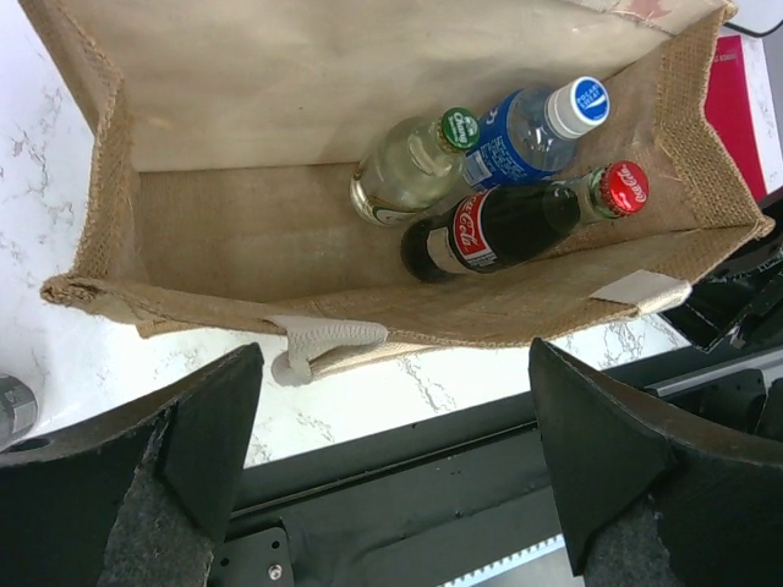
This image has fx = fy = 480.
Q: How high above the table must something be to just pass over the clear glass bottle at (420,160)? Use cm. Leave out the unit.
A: 17.0
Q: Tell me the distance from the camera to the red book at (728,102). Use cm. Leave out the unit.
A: 62.3
